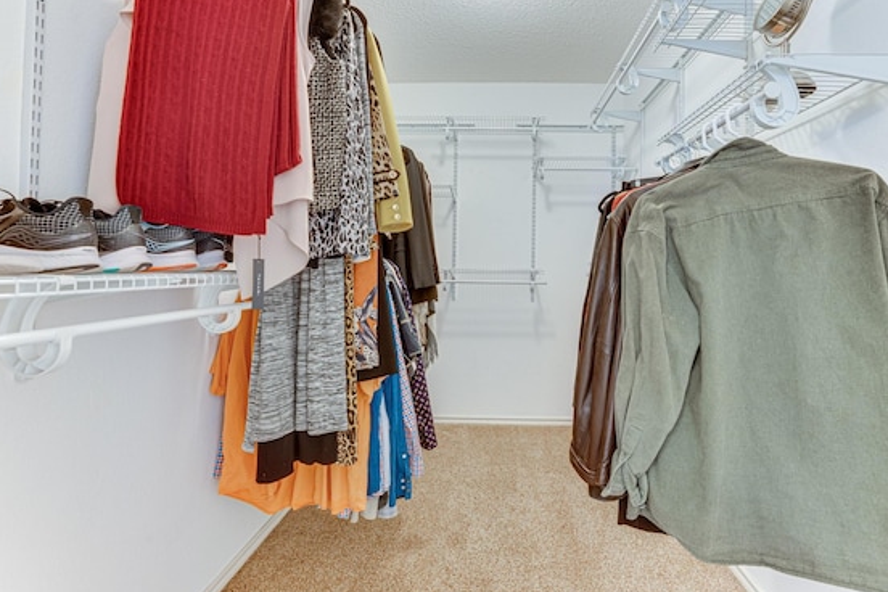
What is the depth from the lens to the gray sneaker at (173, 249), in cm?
77.8
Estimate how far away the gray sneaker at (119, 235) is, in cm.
69.6
